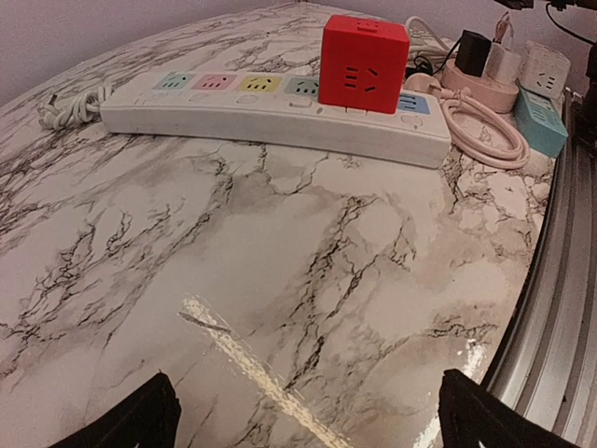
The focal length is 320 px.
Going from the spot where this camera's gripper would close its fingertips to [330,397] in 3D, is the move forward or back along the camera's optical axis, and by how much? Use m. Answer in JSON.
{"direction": "forward", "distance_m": 0.029}

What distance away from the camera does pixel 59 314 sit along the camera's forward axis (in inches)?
5.40

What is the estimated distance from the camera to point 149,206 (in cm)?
19.2

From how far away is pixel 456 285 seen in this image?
0.160 m

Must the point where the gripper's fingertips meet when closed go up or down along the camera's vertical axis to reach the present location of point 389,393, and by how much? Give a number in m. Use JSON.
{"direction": "down", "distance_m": 0.018}

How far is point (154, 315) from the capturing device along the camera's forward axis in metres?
0.143

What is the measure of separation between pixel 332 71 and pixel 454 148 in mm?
128

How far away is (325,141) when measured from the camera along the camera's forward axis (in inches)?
8.76

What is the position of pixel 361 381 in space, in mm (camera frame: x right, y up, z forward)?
(25, -66, 127)

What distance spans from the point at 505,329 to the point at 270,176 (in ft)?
0.571

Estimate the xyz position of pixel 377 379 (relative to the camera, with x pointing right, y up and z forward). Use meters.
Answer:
(0.032, -0.066, 0.127)

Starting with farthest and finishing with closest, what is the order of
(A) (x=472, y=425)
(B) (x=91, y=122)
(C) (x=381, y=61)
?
1. (B) (x=91, y=122)
2. (C) (x=381, y=61)
3. (A) (x=472, y=425)

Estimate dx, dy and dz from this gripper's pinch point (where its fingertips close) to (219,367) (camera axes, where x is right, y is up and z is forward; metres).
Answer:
(-0.039, -0.008, 0.036)

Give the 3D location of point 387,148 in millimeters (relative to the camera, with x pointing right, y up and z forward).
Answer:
(60, 59, 218)

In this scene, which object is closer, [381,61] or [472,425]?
[472,425]

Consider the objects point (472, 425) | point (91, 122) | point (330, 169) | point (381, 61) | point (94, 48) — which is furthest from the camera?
point (94, 48)

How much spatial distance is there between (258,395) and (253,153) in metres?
0.168

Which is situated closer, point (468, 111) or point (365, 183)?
point (365, 183)

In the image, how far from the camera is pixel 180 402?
11.6 centimetres

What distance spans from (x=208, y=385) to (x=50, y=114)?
34.2 centimetres

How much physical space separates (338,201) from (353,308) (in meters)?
0.074

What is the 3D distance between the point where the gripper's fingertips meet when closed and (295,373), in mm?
37

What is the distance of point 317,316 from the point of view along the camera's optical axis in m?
0.148

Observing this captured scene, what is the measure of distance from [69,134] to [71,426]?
28.4 centimetres

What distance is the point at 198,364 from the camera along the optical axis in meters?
0.129

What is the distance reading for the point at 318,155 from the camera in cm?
22.9

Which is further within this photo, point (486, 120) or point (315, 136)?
point (486, 120)
